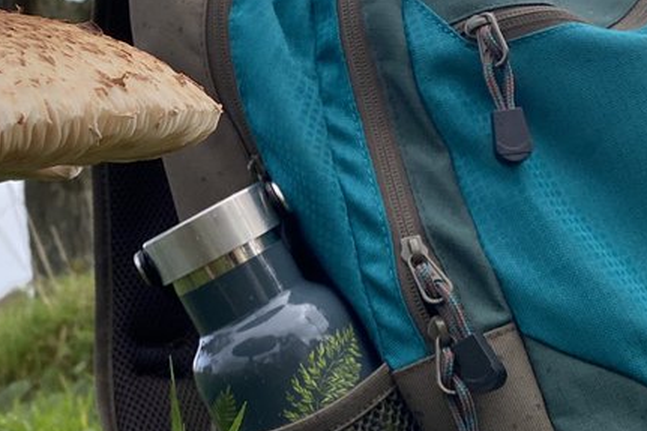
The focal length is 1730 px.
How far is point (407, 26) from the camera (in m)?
0.721
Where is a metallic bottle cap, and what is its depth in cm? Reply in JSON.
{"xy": [212, 235], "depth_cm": 68.6}
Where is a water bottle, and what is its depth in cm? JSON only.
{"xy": [257, 316], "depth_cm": 69.1}
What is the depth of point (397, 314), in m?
0.696
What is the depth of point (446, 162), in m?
0.712
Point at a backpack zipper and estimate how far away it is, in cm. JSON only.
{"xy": [413, 241], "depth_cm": 69.4}
